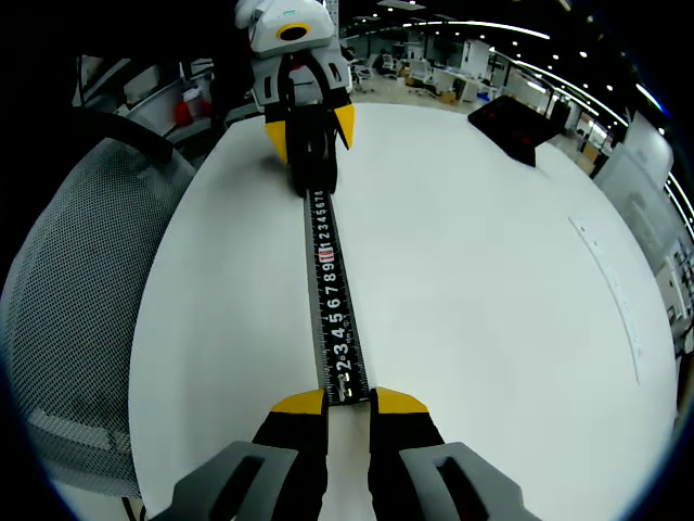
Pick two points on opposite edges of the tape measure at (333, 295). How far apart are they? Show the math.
True size ~ 2.4 cm
Endpoints: (312, 300), (348, 293)
Size in pixels = sqrt((348 - 312)**2 + (300 - 293)**2) = 37 px
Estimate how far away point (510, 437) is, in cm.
9.8
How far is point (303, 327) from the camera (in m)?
0.145
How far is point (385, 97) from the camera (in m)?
2.573
